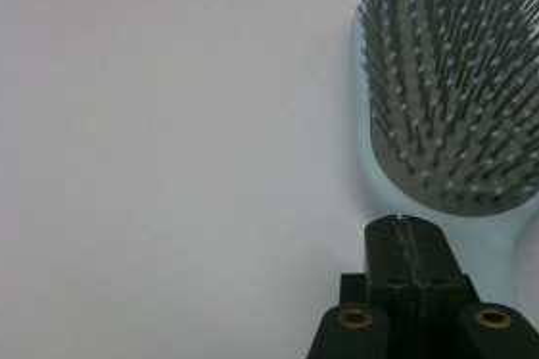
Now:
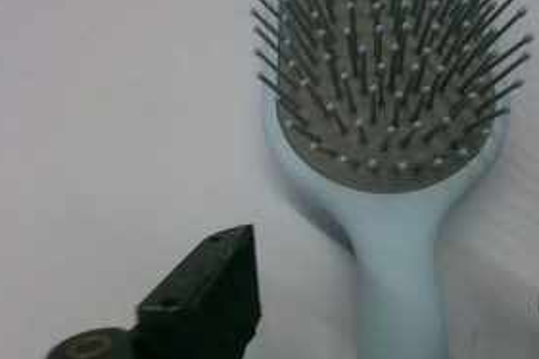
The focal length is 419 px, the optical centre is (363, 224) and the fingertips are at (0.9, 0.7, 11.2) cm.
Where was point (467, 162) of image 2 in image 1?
[532, 192]
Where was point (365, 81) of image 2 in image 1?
[445, 108]
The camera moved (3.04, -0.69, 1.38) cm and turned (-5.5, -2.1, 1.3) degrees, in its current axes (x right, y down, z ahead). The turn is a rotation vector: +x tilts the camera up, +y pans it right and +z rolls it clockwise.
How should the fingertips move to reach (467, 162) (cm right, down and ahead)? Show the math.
Match in image 1: (532, 192)
Lens distortion: small
With the camera's turn undone = (532, 192) rotated by (5.5, 2.1, -1.3) degrees = (551, 146)
Disparity in x = 551 - 467 = 84 px
Pixels from centre = 551 - 363 = 188 px
Depth = (focal length * move right - pixels from centre * move ahead) / disparity = (419 * 3.04 - 188 * 1.38) / 84 = (1273.76 - 259.44) / 84 = 1014.32 / 84 = 12.1 cm
Right of the camera = (x - centre x) * depth / focal length = (467 - 363) * 12.1 / 419 = 3.0 cm
Down from the camera = (y - centre y) * depth / focal length = (162 - 224) * 12.1 / 419 = -1.8 cm
From the fingertips = (right, down, depth) - fingertips = (3.0, -1.8, 12.1) - (0.9, 0.7, 11.2) = (2.1, -2.5, 0.9) cm
If I closed now, would that point be between the fingertips? no
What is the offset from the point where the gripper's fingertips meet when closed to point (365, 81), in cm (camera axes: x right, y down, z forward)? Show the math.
Match in image 1: (445, 108)
Lens distortion: small
With the camera's turn undone = (445, 108) rotated by (5.5, 2.1, -1.3) degrees = (461, 60)
Disparity in x = 461 - 365 = 96 px
Pixels from centre = 461 - 363 = 98 px
Depth = (focal length * move right - pixels from centre * move ahead) / disparity = (419 * 3.04 - 98 * 1.38) / 96 = (1273.76 - 135.24) / 96 = 1138.52 / 96 = 11.9 cm
Right of the camera = (x - centre x) * depth / focal length = (365 - 363) * 11.9 / 419 = 0.1 cm
Down from the camera = (y - centre y) * depth / focal length = (81 - 224) * 11.9 / 419 = -4.1 cm
From the fingertips = (right, down, depth) - fingertips = (0.1, -4.1, 11.9) - (0.9, 0.7, 11.2) = (-0.8, -4.8, 0.7) cm
If I closed now, would that point be between the fingertips? no
